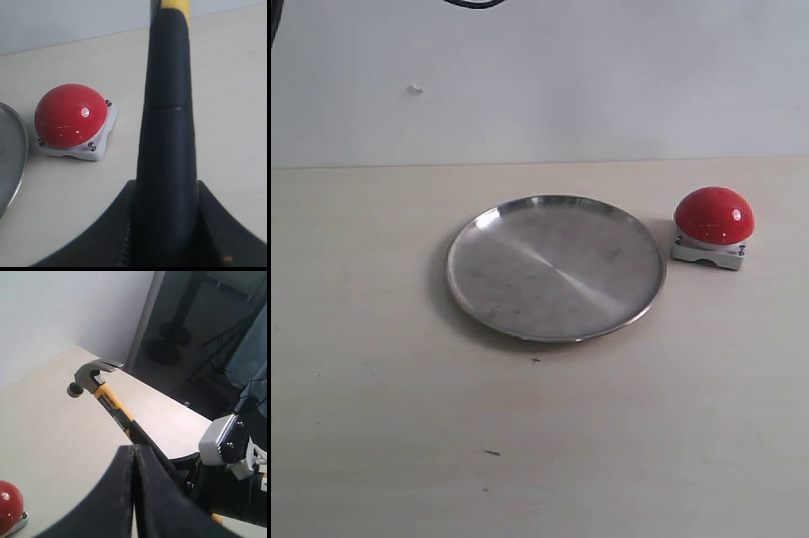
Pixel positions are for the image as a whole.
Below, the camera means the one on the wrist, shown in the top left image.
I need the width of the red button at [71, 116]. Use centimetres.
9.7 cm
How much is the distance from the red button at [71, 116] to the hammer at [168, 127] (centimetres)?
25.9 cm
